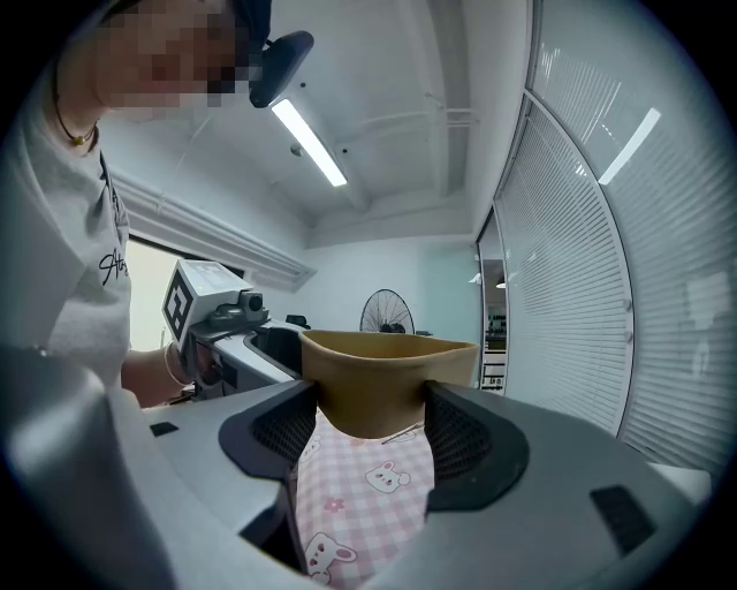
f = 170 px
depth from camera for the spot at pixel x=450, y=199
Answer in meters. Roughly is fine.
about 2.6 meters
How far are the spot at pixel x=316, y=299 and the spot at pixel x=243, y=180 from each other in meters? Roughly is fine.
about 2.3 meters
Checking: how far is the spot at pixel x=319, y=180 from my camera right now in meters? Roughly is fine.
about 2.6 meters
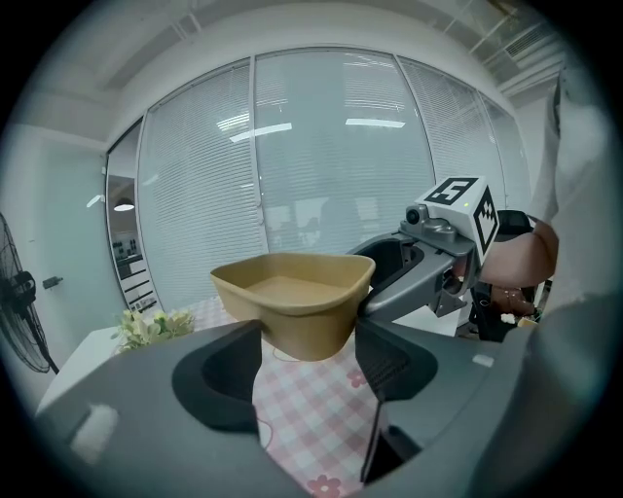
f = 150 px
depth from camera for the spot at pixel x=329, y=246
Answer in meters. Roughly is fine.
about 0.8 meters
How far are the spot at pixel x=176, y=224 and the spot at pixel x=258, y=357 from each other in meters? Roughly is fine.
about 1.2 meters
Checking: how far is the spot at pixel x=333, y=144 from my camera right now in meters? Roughly is fine.
about 0.7 meters
